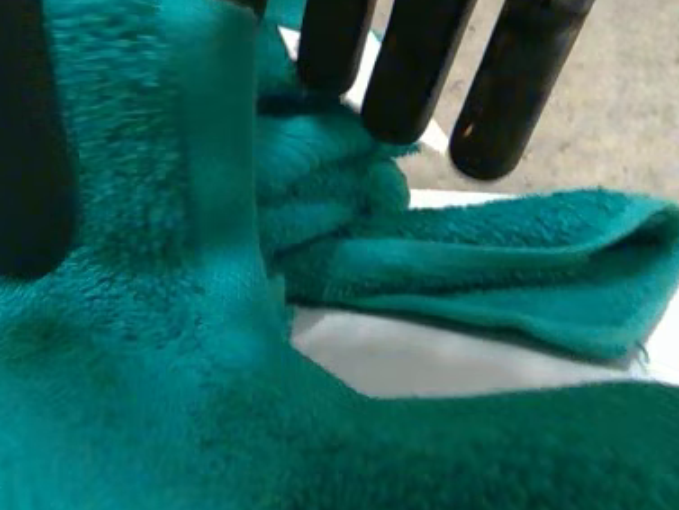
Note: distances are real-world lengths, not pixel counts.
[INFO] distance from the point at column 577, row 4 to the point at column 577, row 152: 36 centimetres.
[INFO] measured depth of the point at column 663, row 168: 46 centimetres.
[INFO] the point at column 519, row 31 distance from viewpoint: 13 centimetres.
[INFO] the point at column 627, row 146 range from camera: 46 centimetres.
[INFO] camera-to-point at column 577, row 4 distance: 12 centimetres.
